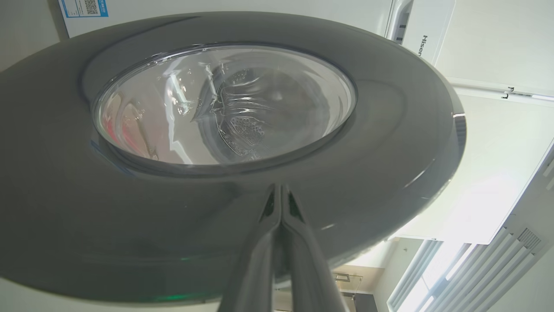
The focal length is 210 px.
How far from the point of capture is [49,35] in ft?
1.239

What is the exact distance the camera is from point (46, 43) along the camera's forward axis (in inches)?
15.12

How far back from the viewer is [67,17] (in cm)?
36.5
